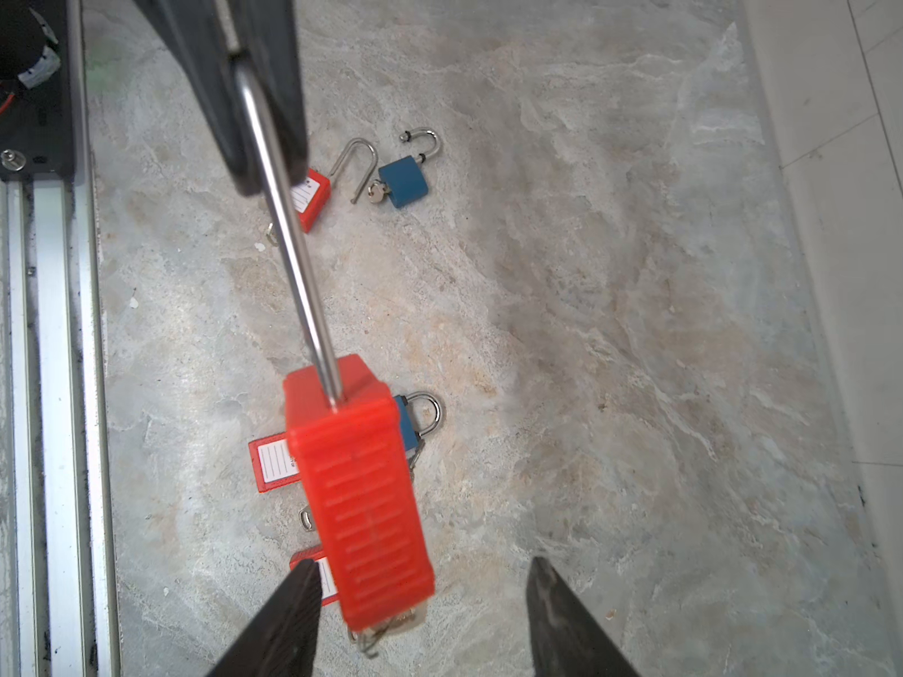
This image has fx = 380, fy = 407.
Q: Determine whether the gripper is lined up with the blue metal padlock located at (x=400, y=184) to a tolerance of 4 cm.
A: no
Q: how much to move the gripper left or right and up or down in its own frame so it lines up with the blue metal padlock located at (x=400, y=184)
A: The in-plane displacement from the gripper axis to the blue metal padlock located at (x=400, y=184) amounts to 0.7 cm left and 6.8 cm up.
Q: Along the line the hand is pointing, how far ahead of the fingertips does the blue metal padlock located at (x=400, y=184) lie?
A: Depth-wise, along the approach, the blue metal padlock located at (x=400, y=184) lies in front of the fingers by 32.4 cm.
